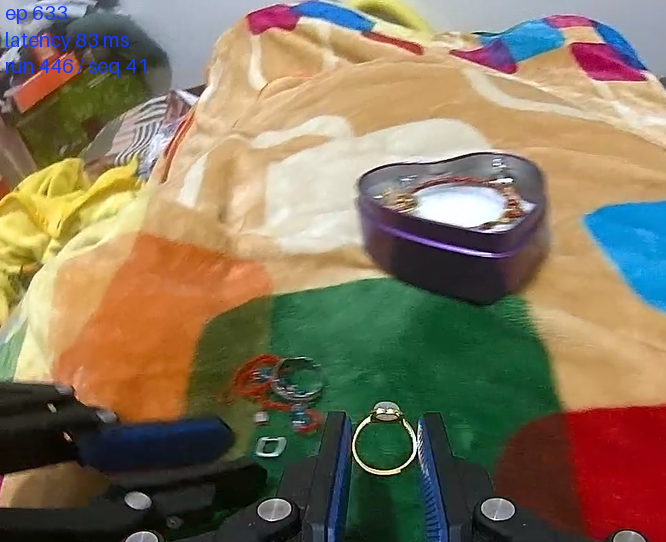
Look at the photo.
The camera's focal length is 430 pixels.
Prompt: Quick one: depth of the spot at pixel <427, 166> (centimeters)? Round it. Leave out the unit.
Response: 24

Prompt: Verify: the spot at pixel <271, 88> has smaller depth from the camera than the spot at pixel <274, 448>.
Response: no

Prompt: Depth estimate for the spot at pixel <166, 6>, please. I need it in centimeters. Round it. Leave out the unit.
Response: 142

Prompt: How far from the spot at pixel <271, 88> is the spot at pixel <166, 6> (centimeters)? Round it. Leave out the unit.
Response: 131

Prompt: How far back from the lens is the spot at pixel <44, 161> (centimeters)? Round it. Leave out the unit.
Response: 154

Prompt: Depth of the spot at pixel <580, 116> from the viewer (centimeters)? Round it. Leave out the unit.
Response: 30

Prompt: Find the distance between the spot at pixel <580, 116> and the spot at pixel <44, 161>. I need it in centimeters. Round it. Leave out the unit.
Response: 195

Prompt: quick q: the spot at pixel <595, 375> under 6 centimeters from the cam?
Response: no

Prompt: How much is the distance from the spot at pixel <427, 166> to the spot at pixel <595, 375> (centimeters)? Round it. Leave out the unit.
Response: 15

